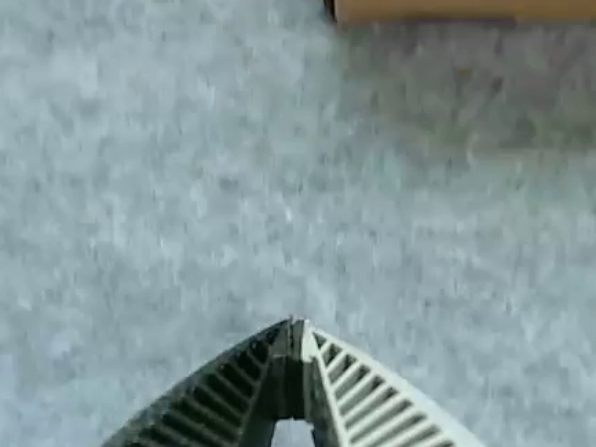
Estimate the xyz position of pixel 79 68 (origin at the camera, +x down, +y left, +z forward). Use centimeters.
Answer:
(-3.9, 5.5, 16.1)

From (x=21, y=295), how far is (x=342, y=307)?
74 mm

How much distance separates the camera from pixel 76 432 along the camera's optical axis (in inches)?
5.40

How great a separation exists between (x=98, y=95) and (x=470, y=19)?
0.095 metres

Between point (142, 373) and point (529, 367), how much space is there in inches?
3.37

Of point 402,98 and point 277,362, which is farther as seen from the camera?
point 402,98

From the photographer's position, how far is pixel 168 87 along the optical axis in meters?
0.158

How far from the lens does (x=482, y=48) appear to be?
0.512 feet

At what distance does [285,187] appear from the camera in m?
0.149

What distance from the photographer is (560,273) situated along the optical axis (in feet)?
0.461

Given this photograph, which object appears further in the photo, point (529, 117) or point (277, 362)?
point (529, 117)

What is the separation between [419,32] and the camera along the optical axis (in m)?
0.158

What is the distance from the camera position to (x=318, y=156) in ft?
0.494

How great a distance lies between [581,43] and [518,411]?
9.1 cm

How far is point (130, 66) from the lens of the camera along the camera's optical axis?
16.1cm

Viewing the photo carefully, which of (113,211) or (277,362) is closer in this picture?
(277,362)

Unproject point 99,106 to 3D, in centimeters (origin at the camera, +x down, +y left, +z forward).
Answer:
(-2.9, 4.9, 15.8)

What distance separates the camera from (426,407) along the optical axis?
0.313ft

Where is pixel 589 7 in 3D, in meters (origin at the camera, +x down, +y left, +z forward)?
(-0.053, -0.071, 0.152)

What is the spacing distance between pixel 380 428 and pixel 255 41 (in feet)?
0.344

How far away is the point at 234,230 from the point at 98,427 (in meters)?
0.053
